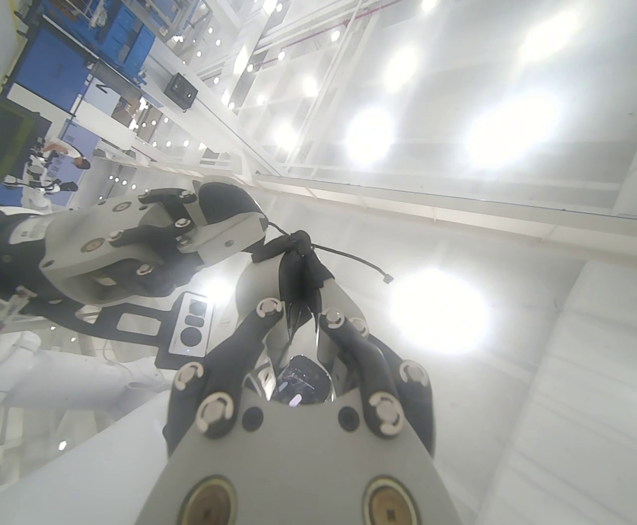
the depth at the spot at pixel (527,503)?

That's 1.246 m.

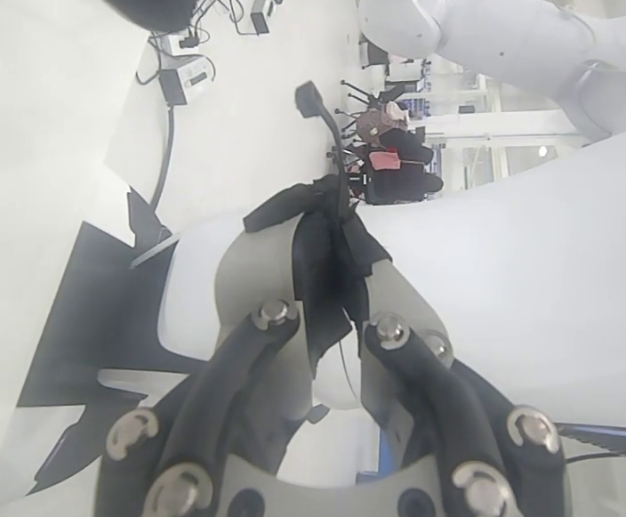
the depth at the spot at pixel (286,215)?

That's 0.121 m.

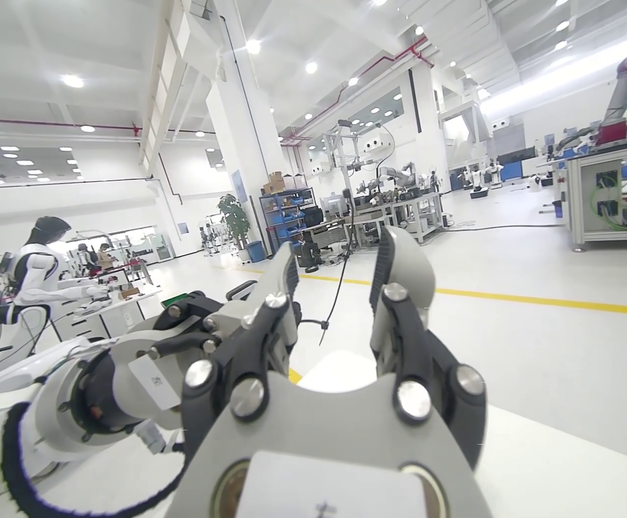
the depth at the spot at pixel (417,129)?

That's 5.510 m.

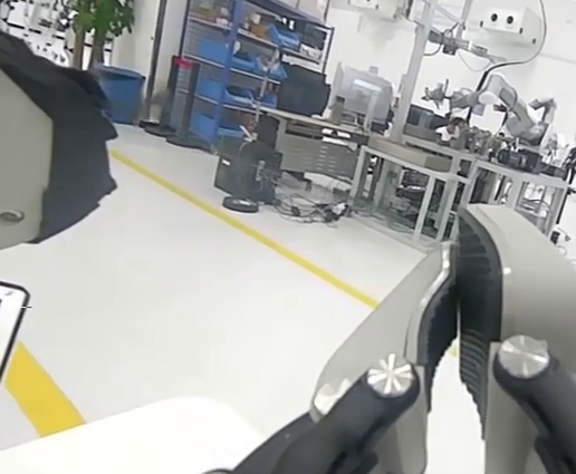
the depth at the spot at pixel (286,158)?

That's 4.363 m.

